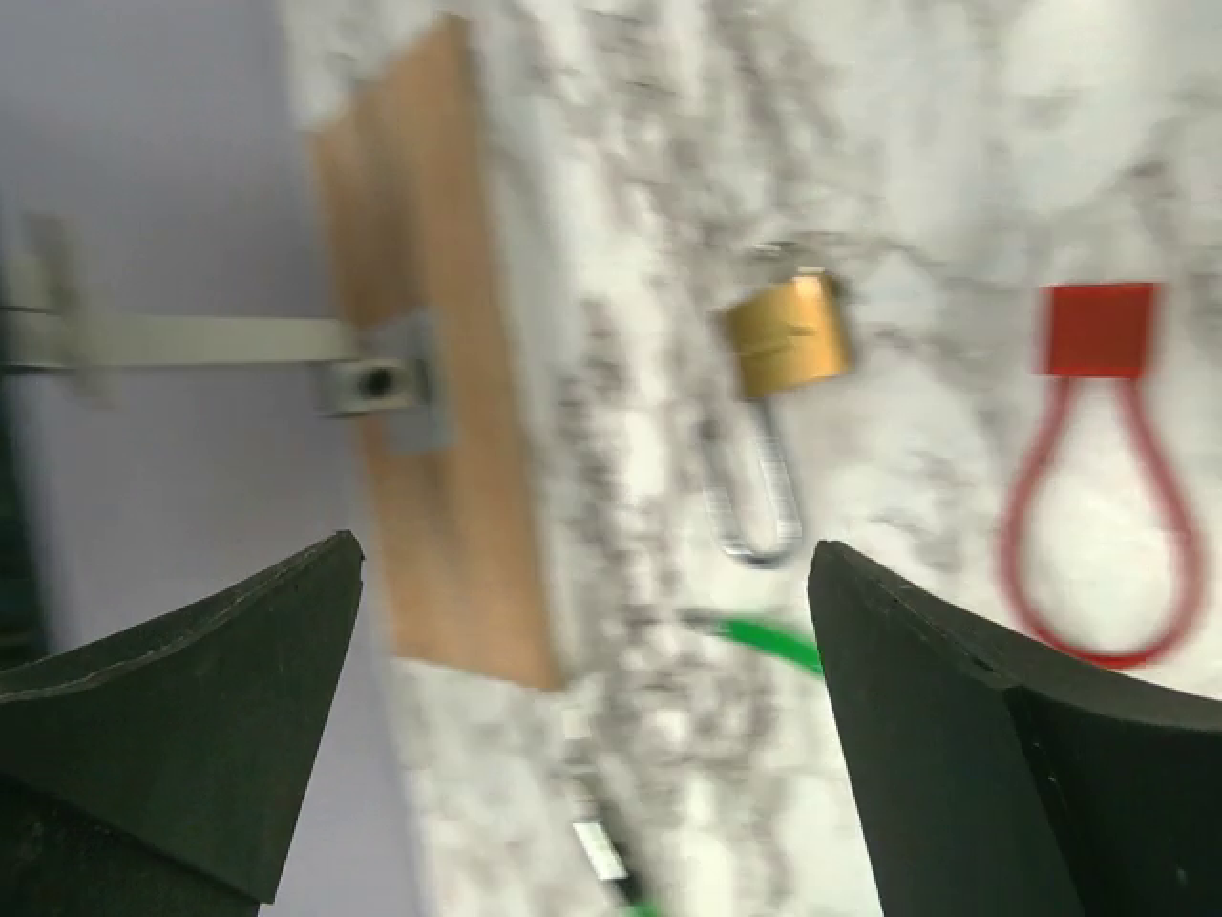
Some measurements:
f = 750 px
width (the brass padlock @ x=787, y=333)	51 mm
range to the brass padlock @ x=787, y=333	331 mm
